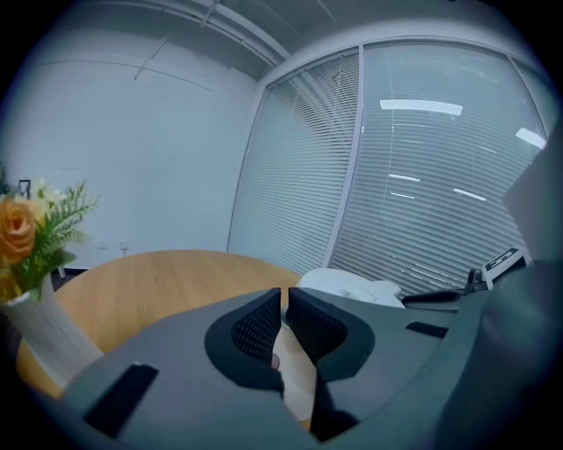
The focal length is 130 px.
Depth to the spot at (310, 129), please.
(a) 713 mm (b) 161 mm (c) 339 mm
a

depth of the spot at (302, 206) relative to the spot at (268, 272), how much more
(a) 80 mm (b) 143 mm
b

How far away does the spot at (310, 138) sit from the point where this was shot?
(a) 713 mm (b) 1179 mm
a

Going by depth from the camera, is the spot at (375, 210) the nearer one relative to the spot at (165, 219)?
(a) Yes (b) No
a

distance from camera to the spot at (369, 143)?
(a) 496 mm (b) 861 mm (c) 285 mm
a

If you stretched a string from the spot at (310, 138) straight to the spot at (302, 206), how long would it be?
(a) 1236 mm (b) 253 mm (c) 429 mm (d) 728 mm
c

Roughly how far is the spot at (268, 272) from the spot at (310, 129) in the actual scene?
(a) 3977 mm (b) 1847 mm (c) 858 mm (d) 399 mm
c

